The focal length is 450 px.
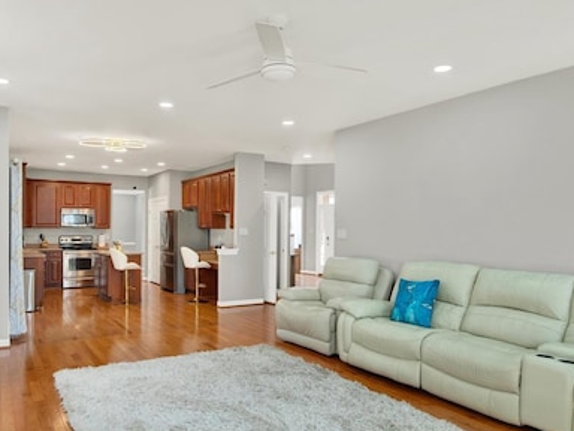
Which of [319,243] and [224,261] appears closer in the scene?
[224,261]

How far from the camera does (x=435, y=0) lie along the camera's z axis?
2.64m

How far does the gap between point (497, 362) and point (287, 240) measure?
17.6 ft

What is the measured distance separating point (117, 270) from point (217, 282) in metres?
1.77

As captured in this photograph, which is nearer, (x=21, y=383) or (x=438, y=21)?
(x=438, y=21)

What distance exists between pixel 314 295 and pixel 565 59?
3.31 m

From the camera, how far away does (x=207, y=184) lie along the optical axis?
332 inches

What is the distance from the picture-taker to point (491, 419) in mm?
3361

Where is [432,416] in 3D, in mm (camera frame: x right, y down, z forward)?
(1018, 1429, 3284)

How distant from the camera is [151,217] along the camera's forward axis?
1041 centimetres

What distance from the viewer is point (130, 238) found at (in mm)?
11112

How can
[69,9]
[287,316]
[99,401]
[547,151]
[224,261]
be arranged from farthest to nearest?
[224,261] > [287,316] > [547,151] > [99,401] > [69,9]

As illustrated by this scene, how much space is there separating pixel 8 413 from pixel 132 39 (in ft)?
9.15

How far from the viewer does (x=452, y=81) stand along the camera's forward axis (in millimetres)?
4075

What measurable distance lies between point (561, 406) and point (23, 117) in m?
5.68

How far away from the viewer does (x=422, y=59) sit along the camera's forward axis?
352cm

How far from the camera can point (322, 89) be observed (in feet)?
13.7

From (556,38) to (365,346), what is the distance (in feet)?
9.18

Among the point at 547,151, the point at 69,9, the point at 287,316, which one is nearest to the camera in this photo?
the point at 69,9

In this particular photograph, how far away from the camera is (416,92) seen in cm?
437

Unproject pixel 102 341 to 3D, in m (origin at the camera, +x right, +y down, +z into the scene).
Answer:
(-2.13, 1.45, 4.96)

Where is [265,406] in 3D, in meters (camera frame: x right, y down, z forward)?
(-0.17, 1.41, 3.29)
